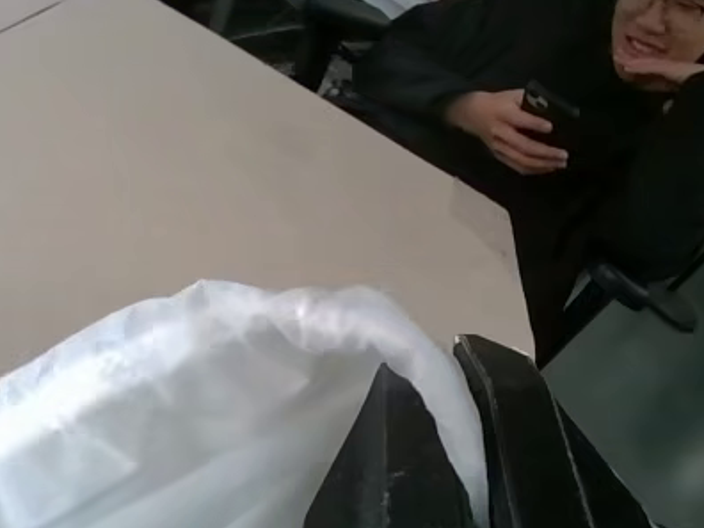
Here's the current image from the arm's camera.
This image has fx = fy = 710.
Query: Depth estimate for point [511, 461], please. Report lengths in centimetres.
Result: 6.4 centimetres
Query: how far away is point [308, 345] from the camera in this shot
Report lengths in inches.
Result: 3.5 inches
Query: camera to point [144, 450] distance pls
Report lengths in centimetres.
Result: 9.5 centimetres
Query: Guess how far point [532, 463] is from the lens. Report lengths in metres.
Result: 0.064 metres
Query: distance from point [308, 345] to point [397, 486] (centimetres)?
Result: 2.9 centimetres
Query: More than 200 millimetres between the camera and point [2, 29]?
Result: yes
